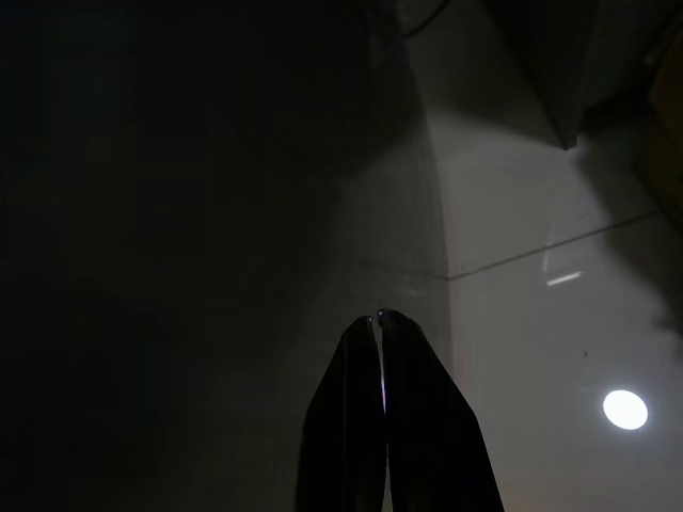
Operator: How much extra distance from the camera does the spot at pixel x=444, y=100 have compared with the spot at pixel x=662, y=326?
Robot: Roughly 10.6 inches.
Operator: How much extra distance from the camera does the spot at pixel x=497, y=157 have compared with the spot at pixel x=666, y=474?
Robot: Roughly 10.1 inches.
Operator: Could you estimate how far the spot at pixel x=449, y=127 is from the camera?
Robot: The spot at pixel x=449, y=127 sits about 33.7 inches away.
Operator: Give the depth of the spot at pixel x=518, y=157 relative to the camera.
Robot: 31.7 inches.
